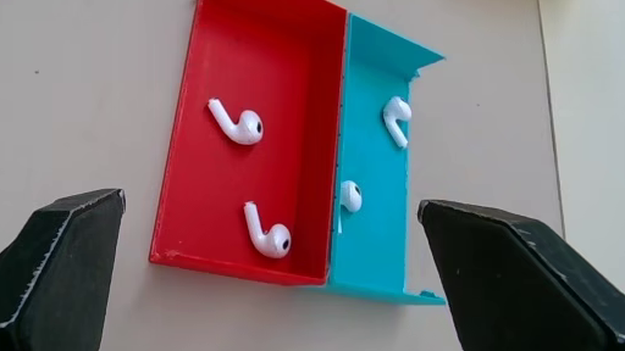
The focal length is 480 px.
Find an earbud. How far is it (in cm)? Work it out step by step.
Position in the image: (274, 244)
Edges: (245, 219), (287, 251)
Apparent size = √((287 - 245)² + (251 - 219)²) = 53 px
True size ≈ 2.6 cm
Depth = focal length × true size / apparent size = 480 × 2.6 / 53 = 23.5 cm
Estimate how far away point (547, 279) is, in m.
0.066
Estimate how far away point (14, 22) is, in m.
0.213
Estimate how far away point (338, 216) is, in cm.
23.3
